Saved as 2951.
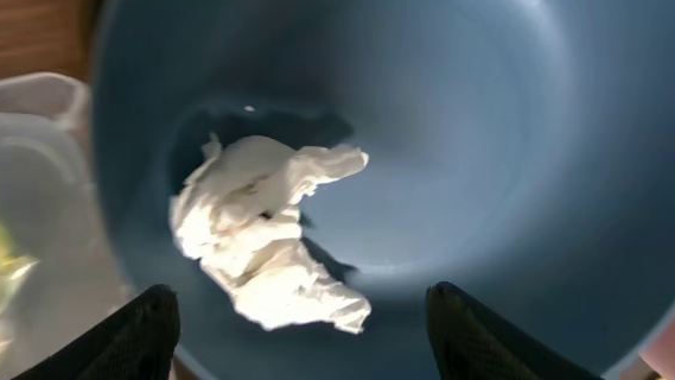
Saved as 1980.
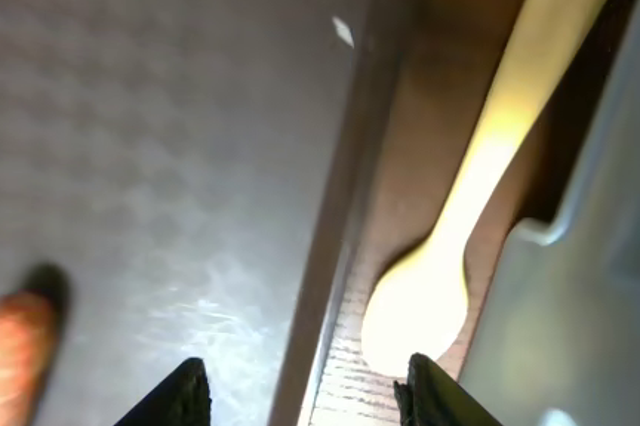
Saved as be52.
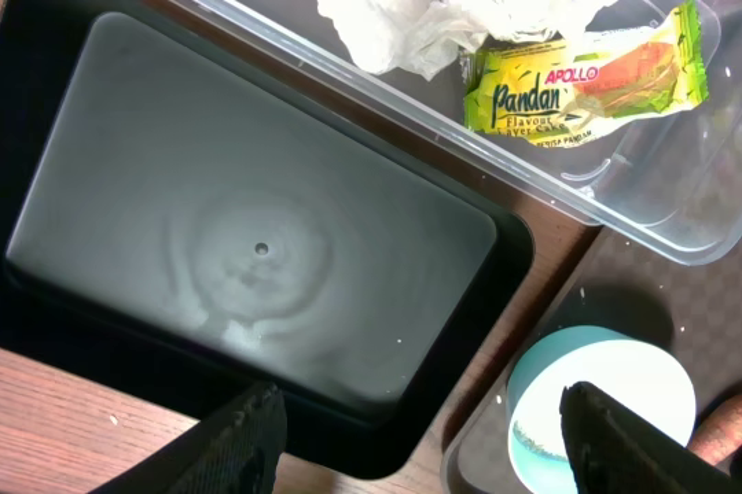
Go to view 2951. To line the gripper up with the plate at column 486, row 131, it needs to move 8 cm right.
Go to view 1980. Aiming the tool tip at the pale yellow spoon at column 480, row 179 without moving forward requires 6 cm right and 1 cm up.
